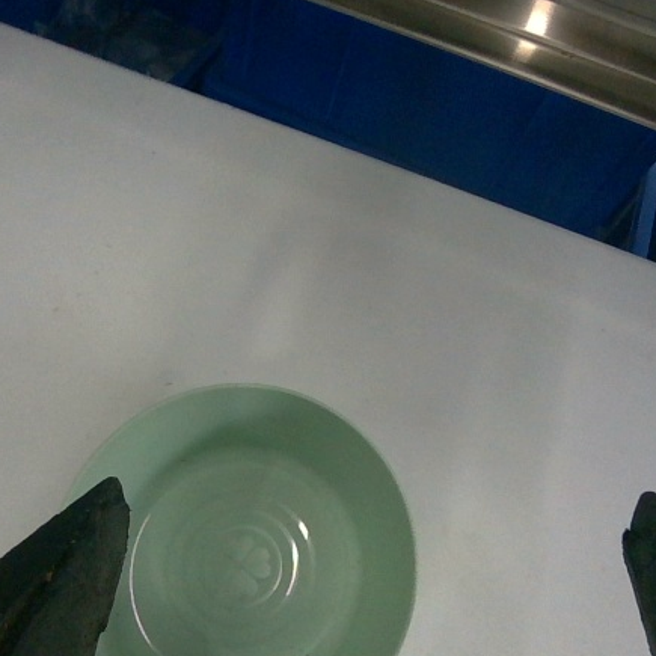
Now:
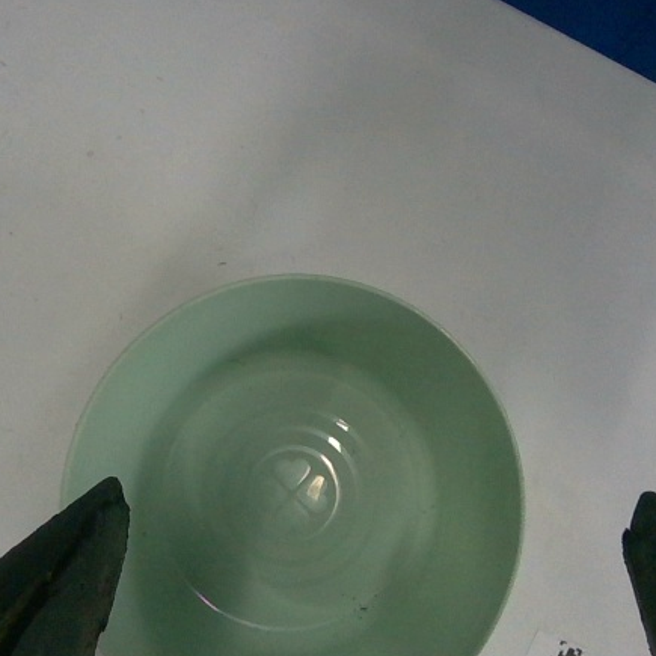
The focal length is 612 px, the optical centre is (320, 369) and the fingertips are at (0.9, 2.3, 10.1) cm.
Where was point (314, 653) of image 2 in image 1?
out of view
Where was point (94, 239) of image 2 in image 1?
[62, 376]
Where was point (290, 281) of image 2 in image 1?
[223, 390]
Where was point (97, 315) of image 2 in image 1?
[67, 436]
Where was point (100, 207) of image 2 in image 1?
[66, 350]
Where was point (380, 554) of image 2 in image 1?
[319, 610]
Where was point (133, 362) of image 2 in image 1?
[99, 467]
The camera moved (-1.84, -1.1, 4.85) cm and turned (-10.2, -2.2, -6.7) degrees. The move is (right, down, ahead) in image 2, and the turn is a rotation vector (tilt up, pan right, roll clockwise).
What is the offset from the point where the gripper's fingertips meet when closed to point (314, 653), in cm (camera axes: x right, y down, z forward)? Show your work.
Match in image 1: out of view, so can't triangulate
Depth ≈ 18.3 cm
Right of the camera = (x − centre x) × depth / focal length = (314 − 320) × 18.3 / 612 = -0.2 cm
Down from the camera = (y − centre y) × depth / focal length = (653 − 369) × 18.3 / 612 = 8.5 cm
From the fingertips = (right, down, depth) − fingertips = (-0.2, 8.5, 18.3) − (0.9, 2.3, 10.1) = (-1.1, 6.2, 8.2) cm
Between the fingers? no
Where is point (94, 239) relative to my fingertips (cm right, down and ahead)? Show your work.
Match in image 1: (62, 376)
Lens distortion: small
With the camera's turn undone = (62, 376) rotated by (10.2, 2.2, 6.7) degrees = (92, 238)
Parallax in x = 92 − 94 = -2 px, too small to triangulate
Depth ≈ 20.4 cm
Right of the camera = (x − centre x) × depth / focal length = (94 − 320) × 20.4 / 612 = -7.5 cm
Down from the camera = (y − centre y) × depth / focal length = (239 − 369) × 20.4 / 612 = -4.3 cm
From the fingertips = (right, down, depth) − fingertips = (-7.5, -4.3, 20.4) − (0.9, 2.3, 10.1) = (-8.4, -6.6, 10.3) cm
Between the fingers? no
